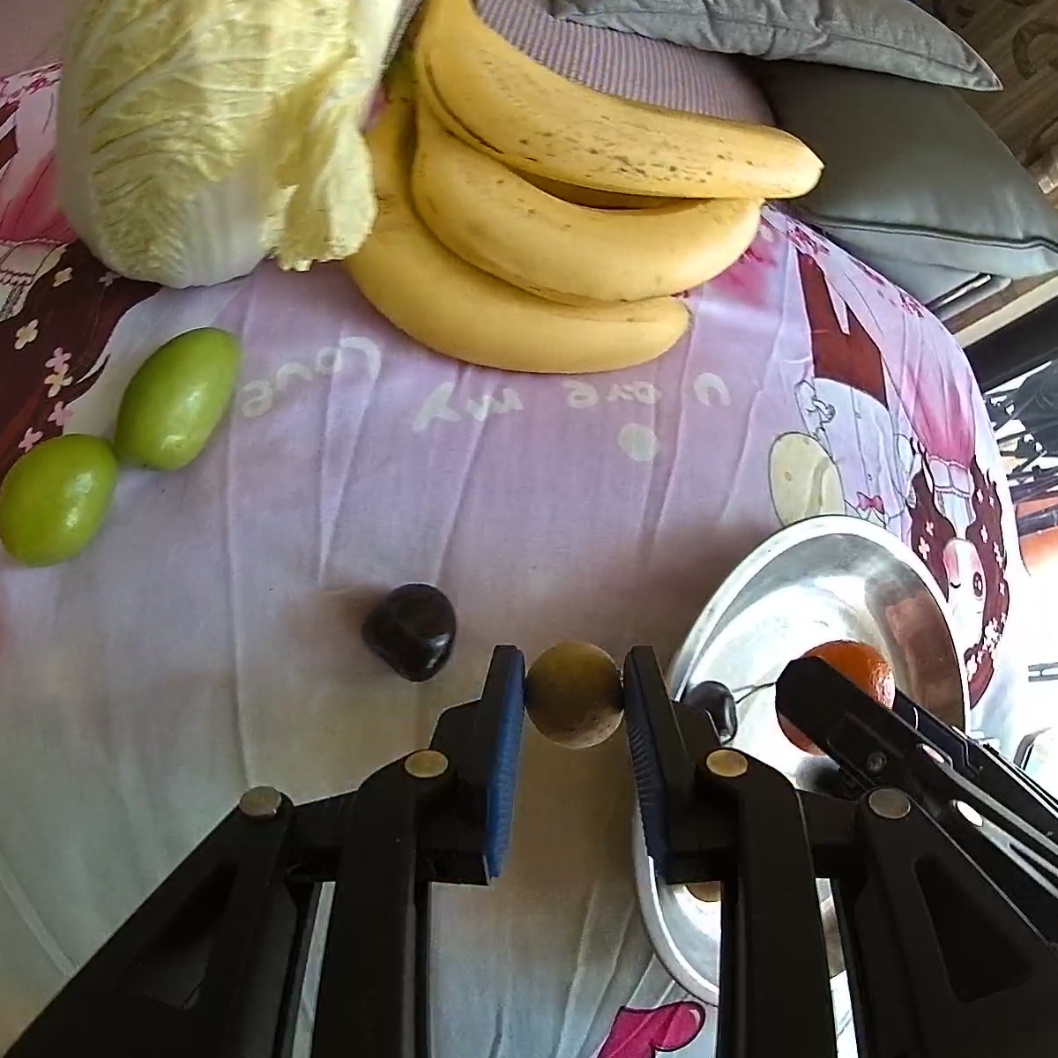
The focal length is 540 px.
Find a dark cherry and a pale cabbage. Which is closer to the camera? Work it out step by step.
Dark cherry: at (411, 628), depth ≈ 15.9 cm
Pale cabbage: at (171, 170), depth ≈ 9.0 cm
Depths: 9.0 < 15.9
Closer to the camera: pale cabbage
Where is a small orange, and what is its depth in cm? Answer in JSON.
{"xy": [861, 664], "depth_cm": 14.0}
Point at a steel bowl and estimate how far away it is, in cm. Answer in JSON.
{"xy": [832, 577], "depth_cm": 25.0}
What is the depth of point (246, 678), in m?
0.15
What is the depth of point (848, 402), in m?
0.31
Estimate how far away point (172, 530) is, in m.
0.15
